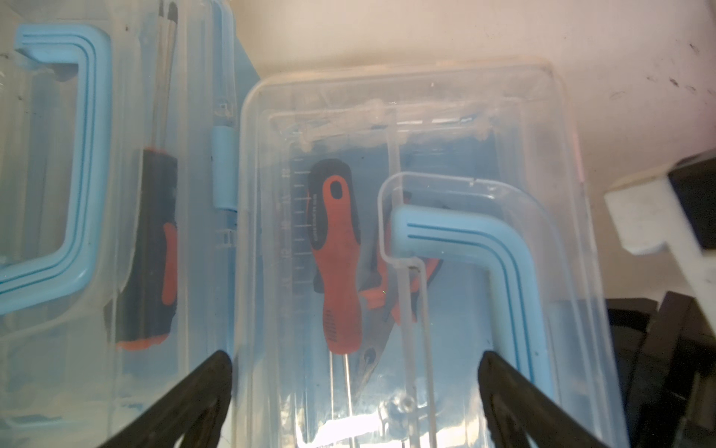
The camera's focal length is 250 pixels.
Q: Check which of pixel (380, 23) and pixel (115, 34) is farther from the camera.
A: pixel (380, 23)
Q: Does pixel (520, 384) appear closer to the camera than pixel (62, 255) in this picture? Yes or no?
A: yes
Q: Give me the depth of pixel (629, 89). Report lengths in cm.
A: 21.9cm
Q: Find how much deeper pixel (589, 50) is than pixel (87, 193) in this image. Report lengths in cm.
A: 12.1cm
